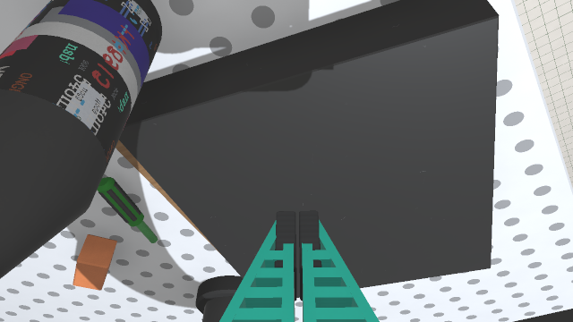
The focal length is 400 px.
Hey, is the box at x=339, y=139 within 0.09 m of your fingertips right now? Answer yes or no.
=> no
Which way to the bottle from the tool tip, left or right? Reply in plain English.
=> Left, as far as I can tell.
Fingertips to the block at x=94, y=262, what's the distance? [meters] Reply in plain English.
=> approx 0.328 m
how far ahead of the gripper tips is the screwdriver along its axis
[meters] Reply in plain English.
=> Approx. 0.144 m.
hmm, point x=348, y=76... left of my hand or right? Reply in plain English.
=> Easy: right.
